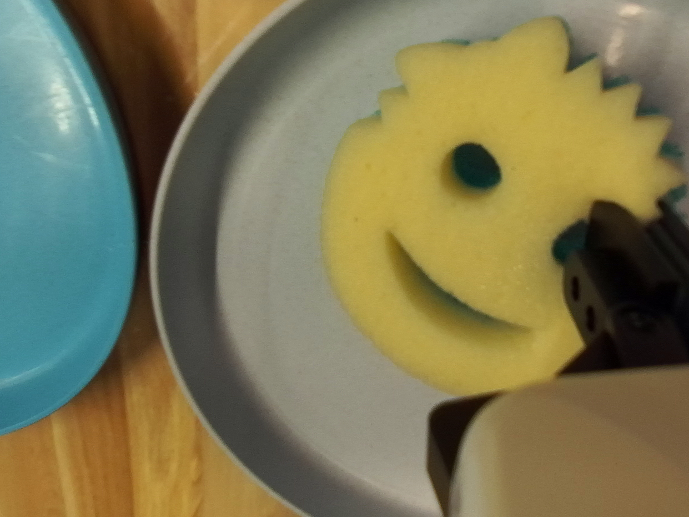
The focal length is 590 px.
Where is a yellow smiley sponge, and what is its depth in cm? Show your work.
Position in the image: (501, 142)
Edge pixels: (389, 358), (570, 70)
Size in the image = √((570 − 389)² + (358 − 70)²) = 340 px
Actual size ≈ 9.3 cm
Distance from the camera = focal length × actual size ÷ size in the image = 590 × 9.3 ÷ 340 = 16.1 cm
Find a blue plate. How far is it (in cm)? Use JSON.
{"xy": [1, 211], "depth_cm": 21.8}
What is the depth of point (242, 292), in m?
0.226
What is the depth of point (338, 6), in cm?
16.8
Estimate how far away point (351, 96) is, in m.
0.189
